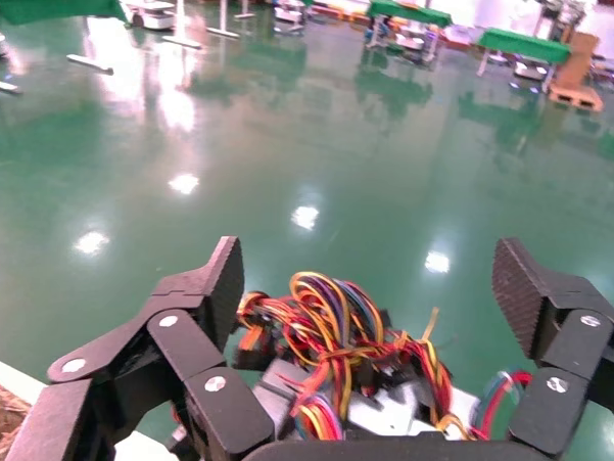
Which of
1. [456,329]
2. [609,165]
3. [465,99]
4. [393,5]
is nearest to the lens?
[456,329]

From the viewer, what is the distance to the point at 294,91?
3571mm

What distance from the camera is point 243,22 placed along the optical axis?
5.153 meters

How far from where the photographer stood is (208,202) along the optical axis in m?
2.232

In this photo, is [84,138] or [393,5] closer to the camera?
[84,138]

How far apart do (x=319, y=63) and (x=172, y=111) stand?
1.769 metres

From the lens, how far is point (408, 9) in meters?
4.867

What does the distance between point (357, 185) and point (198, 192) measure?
2.756 feet

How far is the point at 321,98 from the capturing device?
3485 millimetres

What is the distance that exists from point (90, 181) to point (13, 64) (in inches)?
76.74

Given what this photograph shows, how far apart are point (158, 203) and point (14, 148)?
99.5cm

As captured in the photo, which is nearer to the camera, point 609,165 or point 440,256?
point 440,256

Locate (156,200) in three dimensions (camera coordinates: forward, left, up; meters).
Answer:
(2.215, 0.725, 0.144)

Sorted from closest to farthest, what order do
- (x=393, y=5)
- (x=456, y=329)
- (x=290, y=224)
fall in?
(x=456, y=329) < (x=290, y=224) < (x=393, y=5)

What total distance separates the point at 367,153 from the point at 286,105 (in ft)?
2.897

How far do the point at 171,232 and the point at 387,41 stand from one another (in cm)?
402.3

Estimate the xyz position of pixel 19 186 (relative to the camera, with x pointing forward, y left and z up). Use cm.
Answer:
(223.9, 138.1, 21.2)

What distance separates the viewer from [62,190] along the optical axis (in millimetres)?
2240

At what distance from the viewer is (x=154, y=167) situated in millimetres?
2472

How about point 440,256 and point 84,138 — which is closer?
point 440,256

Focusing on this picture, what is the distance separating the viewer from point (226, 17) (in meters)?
5.141

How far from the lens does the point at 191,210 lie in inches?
85.48

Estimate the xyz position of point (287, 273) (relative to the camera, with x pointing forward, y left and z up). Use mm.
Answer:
(1862, 78, -178)
